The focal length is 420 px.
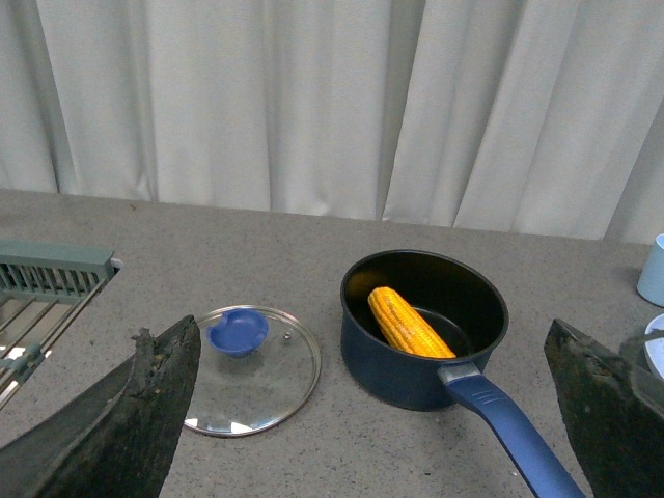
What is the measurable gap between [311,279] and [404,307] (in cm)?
16.3

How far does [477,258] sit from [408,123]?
23.4 cm

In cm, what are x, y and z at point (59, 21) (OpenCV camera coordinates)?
(-38.4, -33.1, 57.9)

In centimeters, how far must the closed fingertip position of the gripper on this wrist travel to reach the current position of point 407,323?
34.9

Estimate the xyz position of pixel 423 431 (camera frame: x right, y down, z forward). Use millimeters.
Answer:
(87, 166, 391)

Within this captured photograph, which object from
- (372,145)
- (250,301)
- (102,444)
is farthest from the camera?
(372,145)

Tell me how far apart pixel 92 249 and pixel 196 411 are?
13.71 inches

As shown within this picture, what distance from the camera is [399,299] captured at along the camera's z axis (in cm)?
47.4

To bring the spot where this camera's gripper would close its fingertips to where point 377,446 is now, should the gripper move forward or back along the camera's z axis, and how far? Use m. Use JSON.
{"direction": "forward", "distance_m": 0.274}

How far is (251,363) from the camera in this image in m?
0.447

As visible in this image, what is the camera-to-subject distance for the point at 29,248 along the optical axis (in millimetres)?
606

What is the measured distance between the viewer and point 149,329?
0.483 m

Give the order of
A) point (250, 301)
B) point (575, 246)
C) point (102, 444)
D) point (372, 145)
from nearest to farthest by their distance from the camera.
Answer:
point (102, 444)
point (250, 301)
point (372, 145)
point (575, 246)

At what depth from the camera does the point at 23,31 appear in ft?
2.022

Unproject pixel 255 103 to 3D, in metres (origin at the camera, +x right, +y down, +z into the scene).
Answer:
(-0.116, -0.232, 0.628)

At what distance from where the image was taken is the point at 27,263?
597 mm

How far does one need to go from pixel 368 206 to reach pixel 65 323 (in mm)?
482

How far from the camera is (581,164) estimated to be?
2.114ft

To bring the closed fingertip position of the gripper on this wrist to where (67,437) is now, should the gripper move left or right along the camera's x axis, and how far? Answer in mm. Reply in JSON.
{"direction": "left", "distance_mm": 50}

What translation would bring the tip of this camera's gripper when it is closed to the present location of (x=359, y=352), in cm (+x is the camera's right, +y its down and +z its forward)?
(1.7, 7.6, 30.2)

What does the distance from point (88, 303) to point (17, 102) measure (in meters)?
0.394

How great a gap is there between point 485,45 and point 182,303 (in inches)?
21.18

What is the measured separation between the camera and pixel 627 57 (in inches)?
22.04

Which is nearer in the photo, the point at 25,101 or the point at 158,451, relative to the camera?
the point at 158,451

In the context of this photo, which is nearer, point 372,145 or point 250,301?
point 250,301

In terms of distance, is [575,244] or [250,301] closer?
[250,301]

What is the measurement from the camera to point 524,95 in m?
0.580
